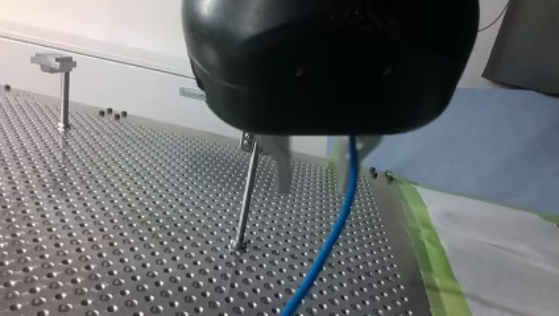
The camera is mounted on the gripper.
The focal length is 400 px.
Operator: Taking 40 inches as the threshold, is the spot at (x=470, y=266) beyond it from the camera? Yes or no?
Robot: No.
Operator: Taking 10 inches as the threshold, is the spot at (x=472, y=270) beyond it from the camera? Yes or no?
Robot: Yes.
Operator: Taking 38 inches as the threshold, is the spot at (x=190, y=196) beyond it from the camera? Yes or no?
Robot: No.
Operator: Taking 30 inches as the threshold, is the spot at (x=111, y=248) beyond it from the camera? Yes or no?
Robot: No.
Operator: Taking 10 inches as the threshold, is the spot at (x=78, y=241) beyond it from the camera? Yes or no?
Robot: Yes.
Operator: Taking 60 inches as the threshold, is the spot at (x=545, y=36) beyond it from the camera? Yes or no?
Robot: No.
